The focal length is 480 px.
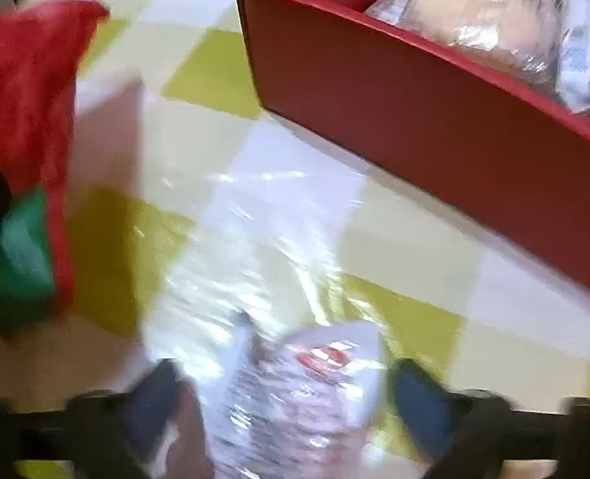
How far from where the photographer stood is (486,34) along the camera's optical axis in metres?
0.147

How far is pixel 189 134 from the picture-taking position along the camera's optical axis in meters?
0.206

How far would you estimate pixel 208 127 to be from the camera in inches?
8.18

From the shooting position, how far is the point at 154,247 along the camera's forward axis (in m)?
0.181

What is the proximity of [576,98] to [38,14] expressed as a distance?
19.4cm

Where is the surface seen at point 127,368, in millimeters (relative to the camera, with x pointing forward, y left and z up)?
(160, 60, -46)

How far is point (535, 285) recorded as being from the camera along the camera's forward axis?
0.165 meters

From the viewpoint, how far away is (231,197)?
190 mm

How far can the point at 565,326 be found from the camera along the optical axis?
15.7 centimetres

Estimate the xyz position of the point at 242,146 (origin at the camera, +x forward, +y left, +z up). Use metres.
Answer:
(0.201, 0.022, 0.040)

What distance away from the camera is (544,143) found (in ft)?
0.413

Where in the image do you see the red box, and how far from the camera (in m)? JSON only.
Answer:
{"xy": [471, 133], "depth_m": 0.143}

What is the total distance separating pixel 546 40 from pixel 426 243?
0.089m

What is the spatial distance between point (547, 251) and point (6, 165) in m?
0.185

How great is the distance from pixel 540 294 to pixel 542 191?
0.145 ft

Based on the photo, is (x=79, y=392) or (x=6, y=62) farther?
(x=79, y=392)

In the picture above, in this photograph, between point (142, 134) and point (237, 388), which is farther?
point (142, 134)

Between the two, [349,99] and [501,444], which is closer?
[501,444]

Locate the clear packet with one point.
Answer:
(297, 422)
